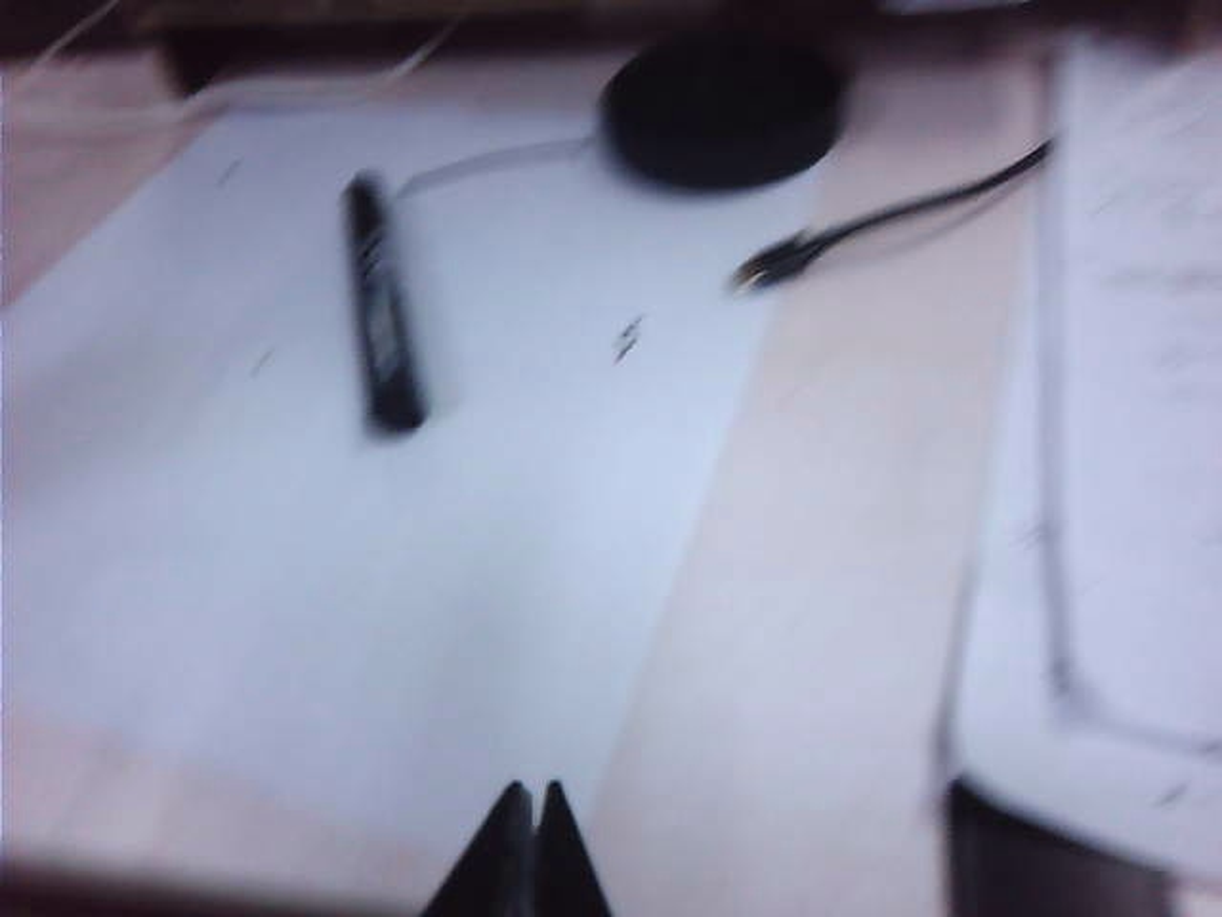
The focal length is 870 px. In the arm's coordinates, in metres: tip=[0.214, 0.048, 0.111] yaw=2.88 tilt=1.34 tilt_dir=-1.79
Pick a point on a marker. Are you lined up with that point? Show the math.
Marker: at (384, 308)
Where the gripper would land if lowered straight down: below the image
Error right in the image ≈ -0.086 m
Error up in the image ≈ 0.197 m
Image right, in the arm's axes = (cos(yaw), sin(yaw)) = (cos(2.88), sin(2.88)) = (-0.966, 0.259)
Image up, in the arm's axes = (-sin(yaw), cos(yaw)) = (-0.259, -0.966)
Move = error right * image right + error up * image up = -0.086 * (-0.966, 0.259) + 0.197 * (-0.259, -0.966) = (0.032, -0.213) m
Target = tip + move = (0.214, 0.048) + (0.032, -0.213) = (0.246, -0.165) m
Distance to move = sqrt(0.032^2 + (-0.213)^2) = 0.215 m
Lined up (within 0.02 m)? 0.215 >= 0.02, so no
